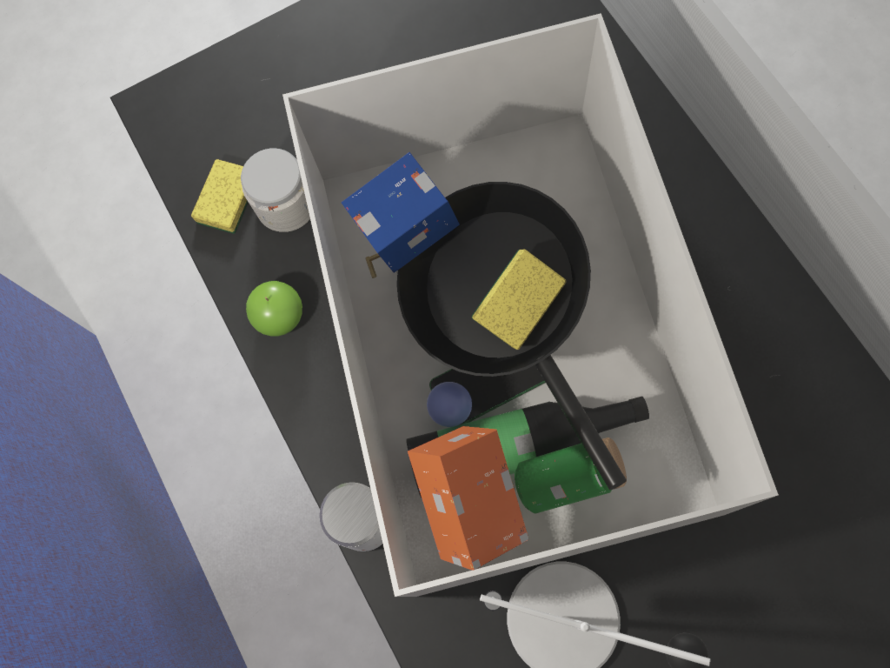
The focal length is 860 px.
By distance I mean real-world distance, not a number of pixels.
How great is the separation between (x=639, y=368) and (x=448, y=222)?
0.326 m

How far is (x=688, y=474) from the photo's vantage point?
109.1 cm

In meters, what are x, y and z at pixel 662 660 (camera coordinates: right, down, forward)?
(0.262, 0.392, 1.031)

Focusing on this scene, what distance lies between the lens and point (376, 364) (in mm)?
1159

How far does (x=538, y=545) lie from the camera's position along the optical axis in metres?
1.076

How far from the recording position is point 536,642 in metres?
1.033

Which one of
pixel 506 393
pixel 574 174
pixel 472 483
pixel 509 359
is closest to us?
pixel 472 483

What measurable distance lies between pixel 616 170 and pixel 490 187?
19.5 cm

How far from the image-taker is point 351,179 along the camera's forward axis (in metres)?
1.243

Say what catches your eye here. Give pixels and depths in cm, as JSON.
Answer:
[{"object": "sponge", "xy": [222, 198], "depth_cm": 122.1}]

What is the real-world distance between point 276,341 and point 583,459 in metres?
0.459

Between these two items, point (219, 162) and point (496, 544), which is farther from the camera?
point (219, 162)

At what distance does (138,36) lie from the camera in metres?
2.167

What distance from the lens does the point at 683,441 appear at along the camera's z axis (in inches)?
43.43

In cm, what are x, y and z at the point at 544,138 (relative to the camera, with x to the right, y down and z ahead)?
(14.4, -28.3, 124.3)

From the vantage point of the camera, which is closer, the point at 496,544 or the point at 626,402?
the point at 496,544

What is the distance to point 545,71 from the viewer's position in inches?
44.28

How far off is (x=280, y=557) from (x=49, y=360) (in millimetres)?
596
